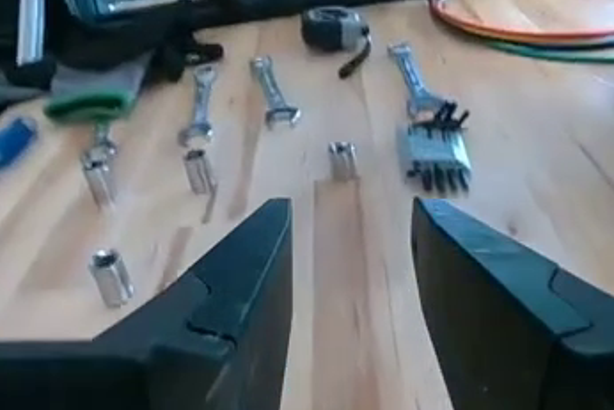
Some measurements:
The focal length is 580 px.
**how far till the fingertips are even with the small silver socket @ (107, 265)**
approx. 0.168 metres

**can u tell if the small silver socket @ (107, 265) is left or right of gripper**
left

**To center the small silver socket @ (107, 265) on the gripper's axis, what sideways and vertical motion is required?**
left 0.116 metres; down 0.125 metres

